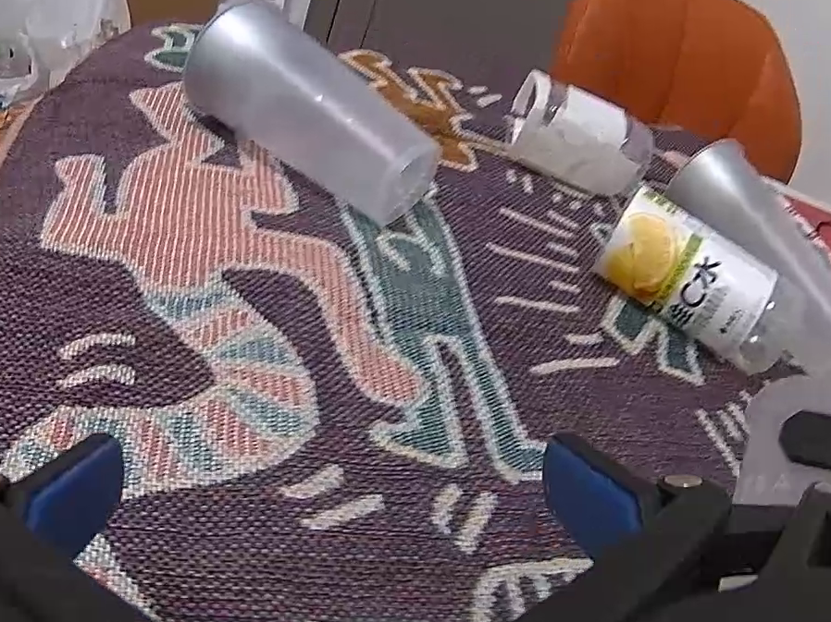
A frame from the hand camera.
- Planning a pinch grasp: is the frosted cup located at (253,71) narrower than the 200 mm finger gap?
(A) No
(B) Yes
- (B)
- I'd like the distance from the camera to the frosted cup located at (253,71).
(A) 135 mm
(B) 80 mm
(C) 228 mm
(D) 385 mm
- (D)
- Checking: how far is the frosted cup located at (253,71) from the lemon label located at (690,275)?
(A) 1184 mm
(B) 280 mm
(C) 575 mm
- (B)
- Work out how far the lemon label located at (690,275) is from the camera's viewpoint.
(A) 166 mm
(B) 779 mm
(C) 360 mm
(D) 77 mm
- (C)
